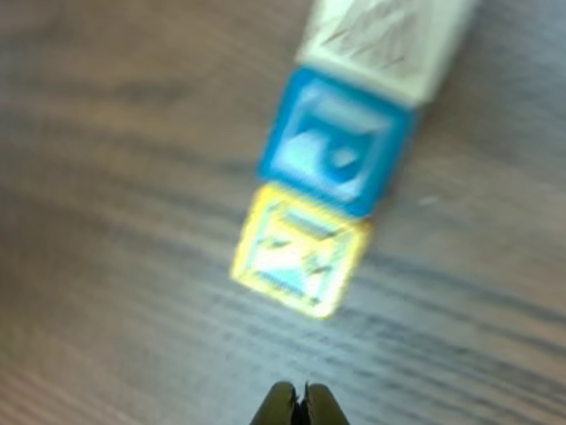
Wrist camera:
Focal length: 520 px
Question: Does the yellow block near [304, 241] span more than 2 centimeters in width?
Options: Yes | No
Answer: Yes

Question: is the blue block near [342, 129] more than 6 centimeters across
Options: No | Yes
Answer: No

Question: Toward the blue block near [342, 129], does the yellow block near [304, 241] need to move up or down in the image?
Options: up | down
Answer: up

